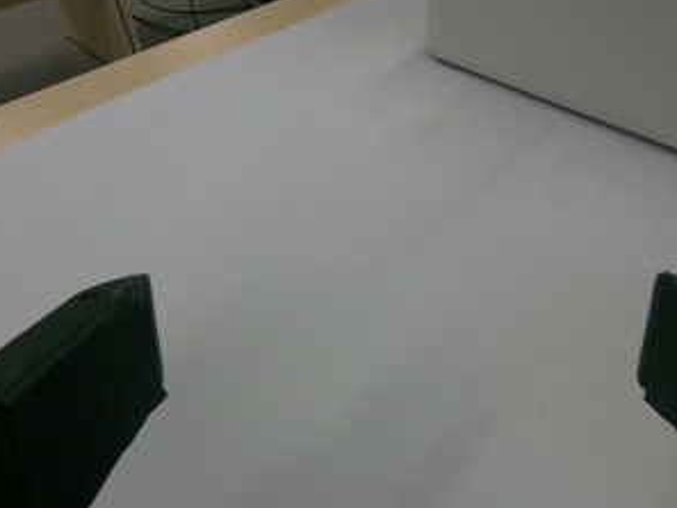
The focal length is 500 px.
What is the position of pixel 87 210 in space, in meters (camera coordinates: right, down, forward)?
(-0.148, -0.026, 0.298)

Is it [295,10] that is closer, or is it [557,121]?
[557,121]

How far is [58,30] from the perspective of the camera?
2037mm

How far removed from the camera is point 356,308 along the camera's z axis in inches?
9.62

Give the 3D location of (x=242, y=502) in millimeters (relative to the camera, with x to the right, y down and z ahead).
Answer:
(-36, 93, 186)

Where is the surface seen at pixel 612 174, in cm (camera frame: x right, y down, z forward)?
(17.5, -5.1, 30.7)

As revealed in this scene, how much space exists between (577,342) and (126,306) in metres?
0.211

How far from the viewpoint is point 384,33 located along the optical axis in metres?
0.447

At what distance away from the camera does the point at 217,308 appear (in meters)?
0.247

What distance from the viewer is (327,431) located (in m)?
0.203

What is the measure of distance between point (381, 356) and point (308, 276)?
59 millimetres

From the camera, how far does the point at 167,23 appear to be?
1.916m

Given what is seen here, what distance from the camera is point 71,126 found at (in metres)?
0.359

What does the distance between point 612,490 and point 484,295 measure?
0.328 ft

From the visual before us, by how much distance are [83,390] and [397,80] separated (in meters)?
0.366

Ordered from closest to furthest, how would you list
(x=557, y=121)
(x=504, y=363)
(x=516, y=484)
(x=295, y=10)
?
(x=516, y=484) < (x=504, y=363) < (x=557, y=121) < (x=295, y=10)

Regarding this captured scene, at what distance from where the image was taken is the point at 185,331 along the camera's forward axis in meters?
0.238

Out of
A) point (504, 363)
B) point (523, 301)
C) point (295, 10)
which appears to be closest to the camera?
point (504, 363)

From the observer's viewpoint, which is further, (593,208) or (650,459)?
(593,208)

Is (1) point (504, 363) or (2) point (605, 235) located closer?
(1) point (504, 363)

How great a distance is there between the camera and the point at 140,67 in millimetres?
449

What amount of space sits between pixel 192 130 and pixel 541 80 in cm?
24.9

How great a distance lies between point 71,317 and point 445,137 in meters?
0.300
